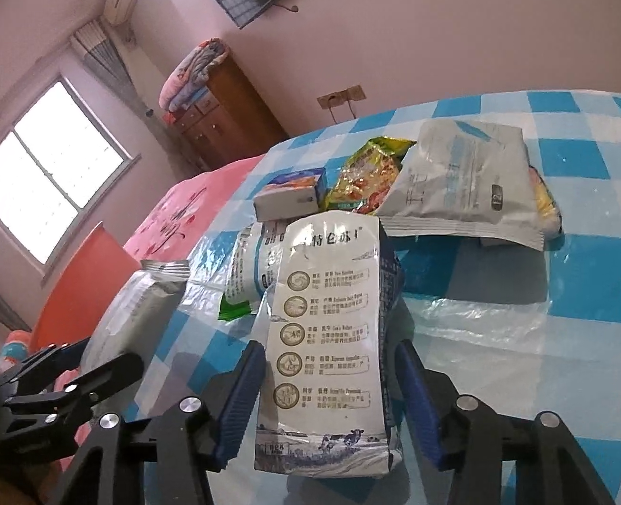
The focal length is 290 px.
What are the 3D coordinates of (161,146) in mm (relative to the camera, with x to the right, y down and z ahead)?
(-1487, -1061, 2505)

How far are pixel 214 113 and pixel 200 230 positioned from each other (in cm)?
150.2

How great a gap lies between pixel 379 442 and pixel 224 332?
17.3 centimetres

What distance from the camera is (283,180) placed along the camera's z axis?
0.25 meters

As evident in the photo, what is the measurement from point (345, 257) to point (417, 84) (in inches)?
57.14

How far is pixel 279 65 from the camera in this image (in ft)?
5.19

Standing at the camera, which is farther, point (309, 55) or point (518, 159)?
point (309, 55)

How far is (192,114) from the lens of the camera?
2.02m

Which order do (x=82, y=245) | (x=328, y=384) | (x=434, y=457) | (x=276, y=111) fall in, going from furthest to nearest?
1. (x=276, y=111)
2. (x=82, y=245)
3. (x=328, y=384)
4. (x=434, y=457)

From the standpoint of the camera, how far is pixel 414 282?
0.17 m

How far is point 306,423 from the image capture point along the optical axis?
0.311 ft

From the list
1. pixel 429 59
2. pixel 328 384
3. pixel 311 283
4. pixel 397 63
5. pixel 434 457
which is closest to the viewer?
pixel 434 457

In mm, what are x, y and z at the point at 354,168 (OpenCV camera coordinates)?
(36, -71, 237)

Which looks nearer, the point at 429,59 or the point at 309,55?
the point at 429,59

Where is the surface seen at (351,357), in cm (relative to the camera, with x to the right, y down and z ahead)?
(1.6, 4.1, 10.8)

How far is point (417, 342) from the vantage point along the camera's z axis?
0.14m

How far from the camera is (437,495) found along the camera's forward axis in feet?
0.27

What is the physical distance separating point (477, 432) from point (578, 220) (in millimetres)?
154

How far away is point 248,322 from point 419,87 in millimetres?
1448

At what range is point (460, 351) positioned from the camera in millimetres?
123

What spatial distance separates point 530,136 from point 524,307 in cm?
17.3

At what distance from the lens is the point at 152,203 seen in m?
2.53
